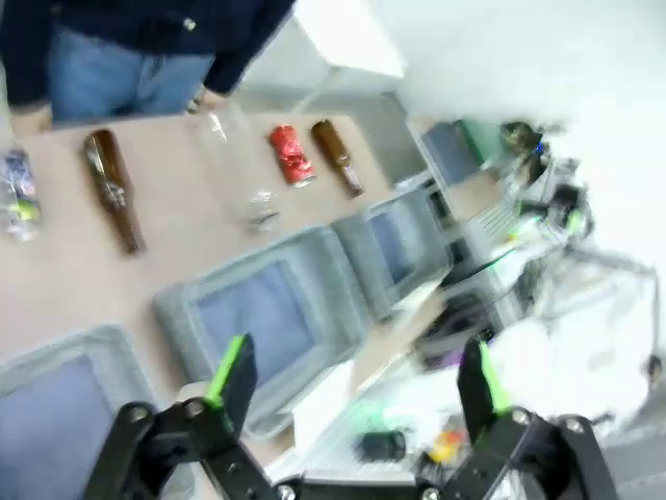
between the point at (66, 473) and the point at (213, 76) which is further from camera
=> Of the point at (66, 473) and the point at (213, 76), the one sitting further away is the point at (213, 76).
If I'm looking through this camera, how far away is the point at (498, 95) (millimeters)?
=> The camera sees the point at (498, 95) at a depth of 3058 mm.
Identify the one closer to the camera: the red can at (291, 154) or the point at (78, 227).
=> Comparing the red can at (291, 154) and the point at (78, 227), the smaller distance from the camera belongs to the point at (78, 227).
